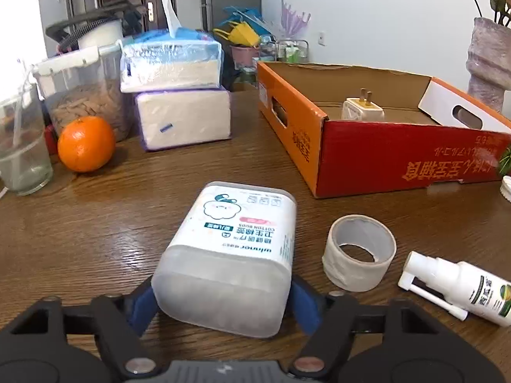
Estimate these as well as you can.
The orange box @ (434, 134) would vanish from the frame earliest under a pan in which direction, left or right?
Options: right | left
left
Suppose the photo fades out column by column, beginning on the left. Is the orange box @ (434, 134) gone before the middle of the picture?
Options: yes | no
no
